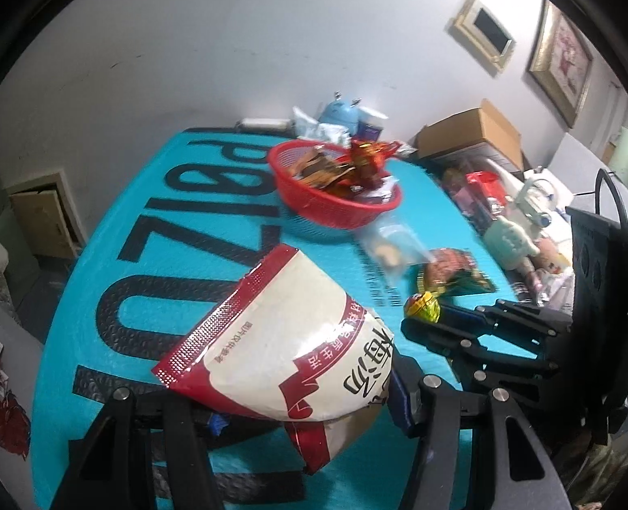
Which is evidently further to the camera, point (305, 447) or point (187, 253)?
point (187, 253)

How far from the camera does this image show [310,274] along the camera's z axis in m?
0.100

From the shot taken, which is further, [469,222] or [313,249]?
[469,222]

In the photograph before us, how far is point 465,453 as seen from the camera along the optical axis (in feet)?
0.461

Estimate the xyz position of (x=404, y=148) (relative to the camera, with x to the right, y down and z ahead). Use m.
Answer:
(0.231, -0.274, 0.571)

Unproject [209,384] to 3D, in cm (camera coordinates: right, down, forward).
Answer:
(-3.1, 3.8, 6.2)

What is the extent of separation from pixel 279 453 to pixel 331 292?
12.7cm

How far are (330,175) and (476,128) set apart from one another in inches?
17.13

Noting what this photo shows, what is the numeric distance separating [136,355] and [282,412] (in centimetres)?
14.9

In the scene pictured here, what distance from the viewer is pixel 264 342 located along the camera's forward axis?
75mm

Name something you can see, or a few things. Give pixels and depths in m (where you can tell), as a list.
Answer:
- red basket (335, 205): 0.250 m
- dark peanut packet (452, 274): 0.240 m
- clear bag (391, 245)
- teal table cover (156, 245): 0.220 m

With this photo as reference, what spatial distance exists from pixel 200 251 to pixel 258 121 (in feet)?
1.315

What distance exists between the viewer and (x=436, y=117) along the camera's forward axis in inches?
23.04

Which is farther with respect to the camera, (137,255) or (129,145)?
(129,145)

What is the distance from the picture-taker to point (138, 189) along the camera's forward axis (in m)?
0.271

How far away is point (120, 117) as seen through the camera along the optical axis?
405 millimetres

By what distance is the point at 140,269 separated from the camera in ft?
0.641

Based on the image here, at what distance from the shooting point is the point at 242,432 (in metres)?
0.132
